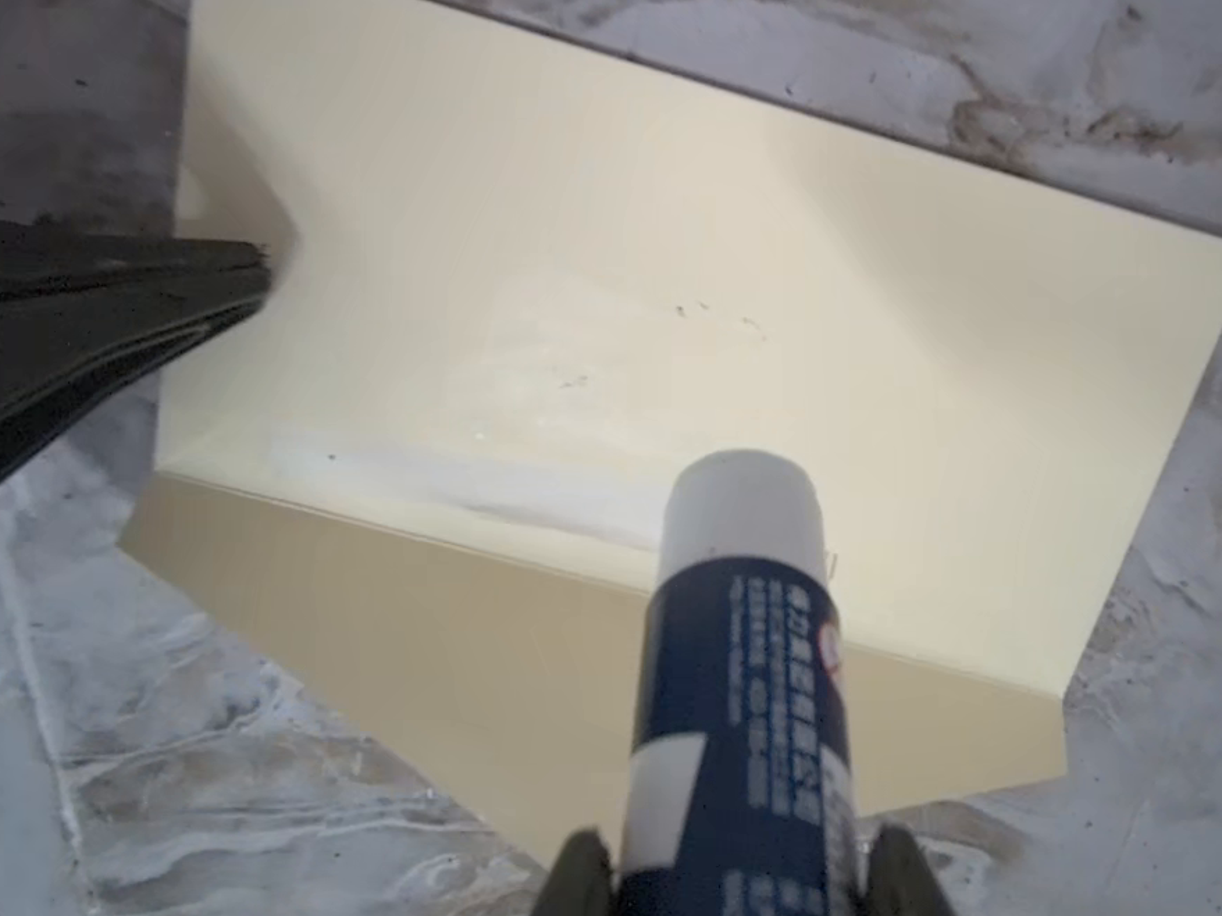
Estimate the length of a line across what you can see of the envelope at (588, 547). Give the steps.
Physical size ≈ 18.1 cm
Edges: (502, 835), (726, 91)
Apparent size = √((726 − 502)² + (835 − 91)²) = 777 px
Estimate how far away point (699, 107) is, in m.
0.189
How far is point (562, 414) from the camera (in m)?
0.208
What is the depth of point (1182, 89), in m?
0.189
